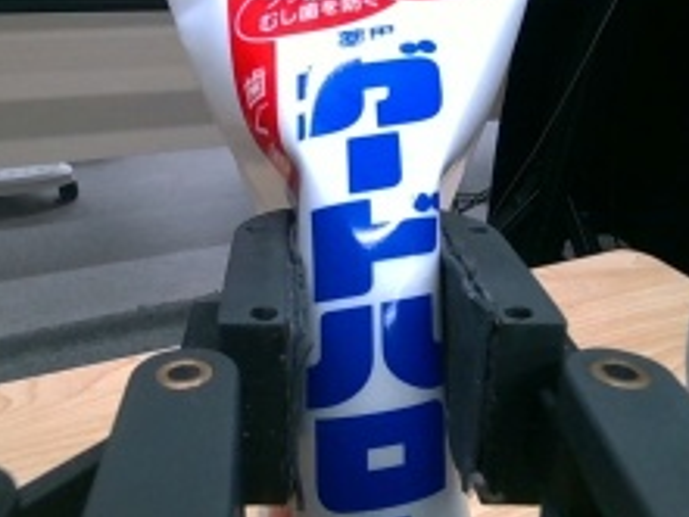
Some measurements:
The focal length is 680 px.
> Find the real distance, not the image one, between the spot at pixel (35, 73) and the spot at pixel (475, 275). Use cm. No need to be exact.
The distance separating the spot at pixel (35, 73) and the spot at pixel (475, 275) is roughly 121 centimeters.
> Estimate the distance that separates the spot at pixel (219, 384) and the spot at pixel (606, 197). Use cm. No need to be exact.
Measured point to point, the spot at pixel (219, 384) and the spot at pixel (606, 197) are 152 centimeters apart.
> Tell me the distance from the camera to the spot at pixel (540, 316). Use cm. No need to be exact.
Measured from the camera, the spot at pixel (540, 316) is 8 centimeters away.
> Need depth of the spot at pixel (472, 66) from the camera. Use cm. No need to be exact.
Seen from the camera, the spot at pixel (472, 66) lies at a depth of 9 centimeters.
